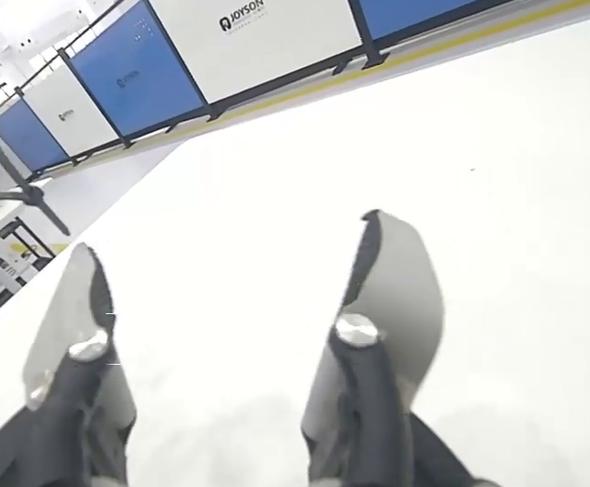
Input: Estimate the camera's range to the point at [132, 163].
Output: 324 cm
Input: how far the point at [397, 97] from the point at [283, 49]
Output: 253 cm
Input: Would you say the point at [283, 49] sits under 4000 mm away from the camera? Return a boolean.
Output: true
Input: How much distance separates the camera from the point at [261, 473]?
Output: 20 cm
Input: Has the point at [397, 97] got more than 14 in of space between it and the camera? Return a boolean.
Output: true
